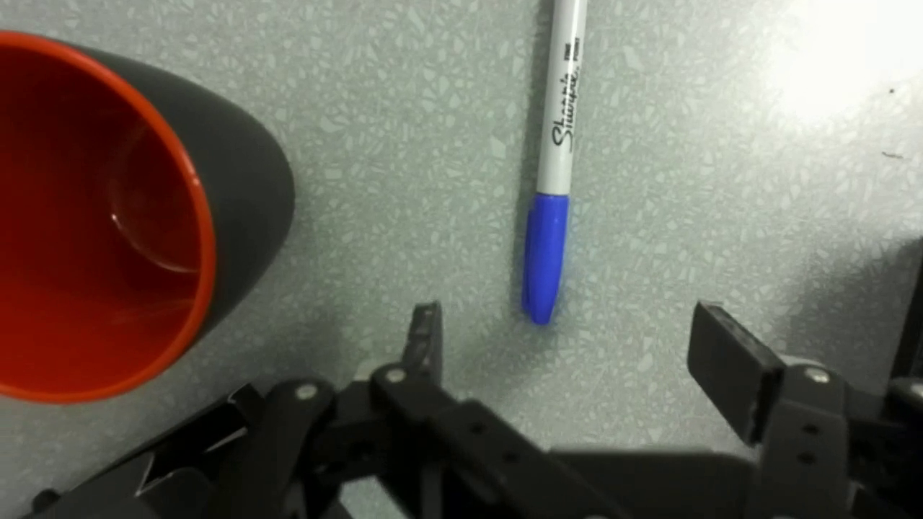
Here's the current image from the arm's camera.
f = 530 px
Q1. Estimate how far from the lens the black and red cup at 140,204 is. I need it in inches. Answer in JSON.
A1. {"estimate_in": 7.9}

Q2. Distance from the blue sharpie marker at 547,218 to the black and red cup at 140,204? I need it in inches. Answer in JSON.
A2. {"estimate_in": 6.1}

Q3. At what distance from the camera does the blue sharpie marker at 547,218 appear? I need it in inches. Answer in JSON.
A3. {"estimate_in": 7.6}

